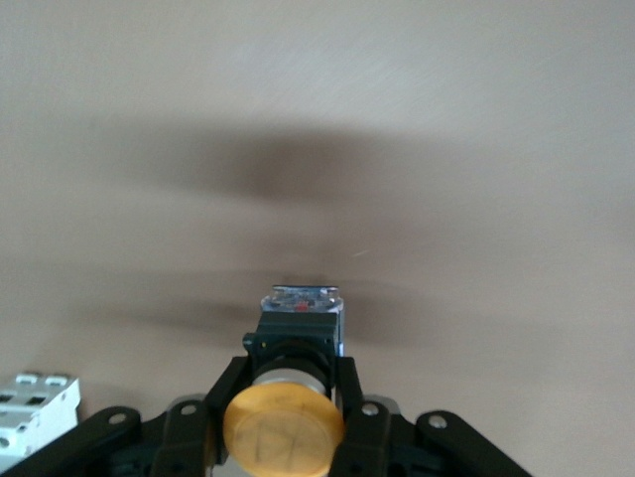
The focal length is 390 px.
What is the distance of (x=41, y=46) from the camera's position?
0.18 meters

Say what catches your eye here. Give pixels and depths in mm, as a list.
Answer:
- yellow button (285,429): 114 mm

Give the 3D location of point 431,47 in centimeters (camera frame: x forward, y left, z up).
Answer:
(17.6, -5.1, 8.9)

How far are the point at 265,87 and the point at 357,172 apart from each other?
0.196 feet

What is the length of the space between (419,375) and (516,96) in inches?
6.17

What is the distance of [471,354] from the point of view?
0.718ft

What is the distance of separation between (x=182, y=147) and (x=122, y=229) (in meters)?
0.06

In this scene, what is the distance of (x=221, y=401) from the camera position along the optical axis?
0.12m

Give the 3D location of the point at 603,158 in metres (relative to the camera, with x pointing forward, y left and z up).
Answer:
(0.188, -0.141, 0.040)

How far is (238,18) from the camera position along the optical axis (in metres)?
0.17

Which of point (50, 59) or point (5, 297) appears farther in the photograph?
point (5, 297)

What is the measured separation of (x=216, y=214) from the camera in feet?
0.65

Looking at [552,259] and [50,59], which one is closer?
[50,59]

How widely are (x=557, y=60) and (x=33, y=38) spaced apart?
24.3 centimetres

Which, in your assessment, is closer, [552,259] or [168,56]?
[168,56]

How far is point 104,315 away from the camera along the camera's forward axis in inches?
8.48

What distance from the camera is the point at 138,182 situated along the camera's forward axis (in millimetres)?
195

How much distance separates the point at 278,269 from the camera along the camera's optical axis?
0.21 meters
